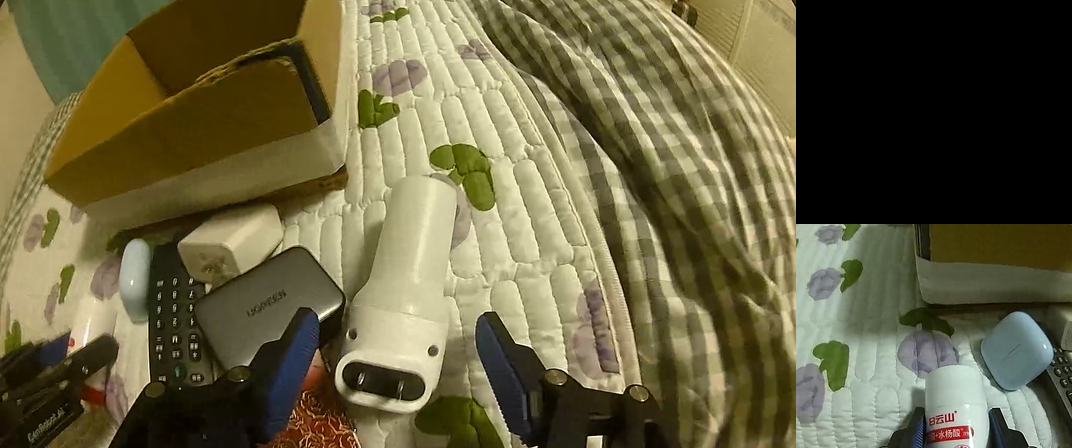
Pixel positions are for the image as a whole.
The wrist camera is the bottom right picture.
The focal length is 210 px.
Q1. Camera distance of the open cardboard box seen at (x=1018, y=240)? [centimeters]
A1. 10.0 cm

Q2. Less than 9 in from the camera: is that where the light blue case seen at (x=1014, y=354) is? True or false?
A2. true

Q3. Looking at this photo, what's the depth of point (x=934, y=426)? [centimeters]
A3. 9.5 cm

